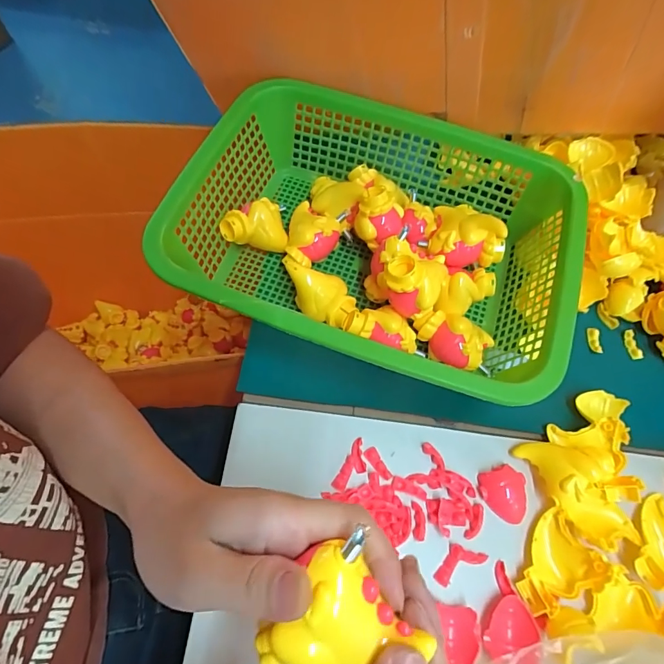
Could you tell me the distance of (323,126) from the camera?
449mm

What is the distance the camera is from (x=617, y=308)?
42.9 centimetres

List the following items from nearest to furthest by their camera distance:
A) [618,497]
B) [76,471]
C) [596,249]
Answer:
[76,471], [618,497], [596,249]

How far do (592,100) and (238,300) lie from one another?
1.257 feet

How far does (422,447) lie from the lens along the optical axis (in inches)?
14.48

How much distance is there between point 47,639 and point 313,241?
346mm

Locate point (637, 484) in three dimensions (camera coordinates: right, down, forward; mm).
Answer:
(245, 122, 336)

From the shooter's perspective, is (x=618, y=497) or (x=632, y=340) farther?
(x=632, y=340)

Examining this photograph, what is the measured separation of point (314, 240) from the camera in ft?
1.34

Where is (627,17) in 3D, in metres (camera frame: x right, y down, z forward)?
(0.233, -0.248, 0.330)

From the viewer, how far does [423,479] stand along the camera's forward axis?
1.163 feet

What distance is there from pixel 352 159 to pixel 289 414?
293 mm

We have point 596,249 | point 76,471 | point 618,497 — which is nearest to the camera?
point 76,471

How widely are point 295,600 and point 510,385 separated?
21.7 cm

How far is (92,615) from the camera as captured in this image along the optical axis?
28.1 cm

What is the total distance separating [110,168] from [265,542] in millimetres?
672

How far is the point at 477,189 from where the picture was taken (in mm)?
448

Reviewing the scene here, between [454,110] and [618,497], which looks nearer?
[618,497]

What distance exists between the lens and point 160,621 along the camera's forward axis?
333mm

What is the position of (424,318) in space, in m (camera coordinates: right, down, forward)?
(0.084, -0.013, 0.380)

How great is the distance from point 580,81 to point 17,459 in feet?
1.73

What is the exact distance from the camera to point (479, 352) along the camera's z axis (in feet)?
1.21

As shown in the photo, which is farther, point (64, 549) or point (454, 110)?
point (454, 110)
